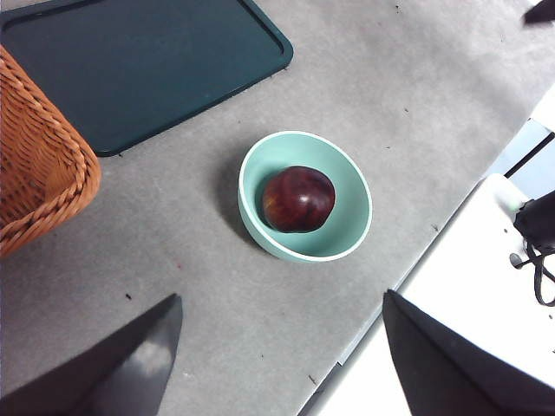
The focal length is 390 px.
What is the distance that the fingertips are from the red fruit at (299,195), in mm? 204 millimeters
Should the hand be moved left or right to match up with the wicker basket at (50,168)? Left
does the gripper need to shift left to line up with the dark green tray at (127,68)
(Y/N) Y
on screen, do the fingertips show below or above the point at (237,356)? Above
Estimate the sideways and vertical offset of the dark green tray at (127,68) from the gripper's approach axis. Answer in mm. Left by 148 millimeters, then up by 64 millimeters
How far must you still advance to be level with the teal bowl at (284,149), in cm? 25.9 centimeters
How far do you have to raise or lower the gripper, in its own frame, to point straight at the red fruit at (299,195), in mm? Down by 32 millimeters
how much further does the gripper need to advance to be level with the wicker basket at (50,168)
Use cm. 16.6 centimeters
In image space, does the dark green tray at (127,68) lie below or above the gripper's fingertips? Above
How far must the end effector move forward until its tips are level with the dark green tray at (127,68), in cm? 29.0 centimeters
